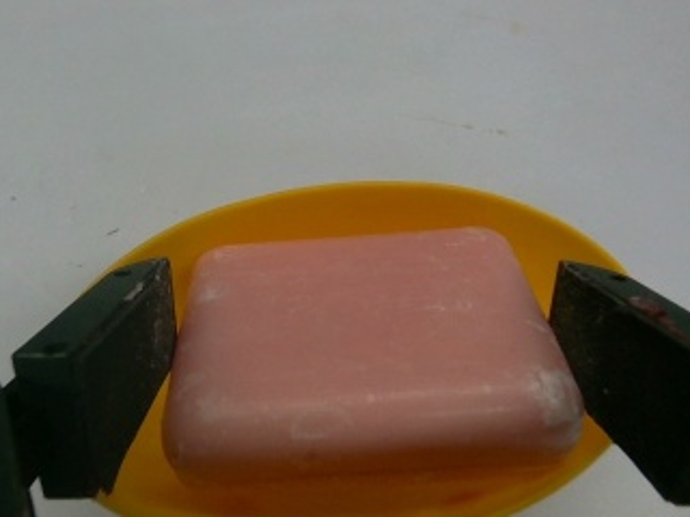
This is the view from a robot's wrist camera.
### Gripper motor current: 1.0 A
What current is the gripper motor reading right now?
The gripper motor current reads 1.0 A.

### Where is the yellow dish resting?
The yellow dish is on a pale, whitish surface.

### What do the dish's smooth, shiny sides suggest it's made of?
Probably plastic

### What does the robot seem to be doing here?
It seems to be gripping a bar of soap, either to pick it up or to put it down.

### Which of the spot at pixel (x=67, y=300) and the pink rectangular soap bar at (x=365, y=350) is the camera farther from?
The spot at pixel (x=67, y=300).

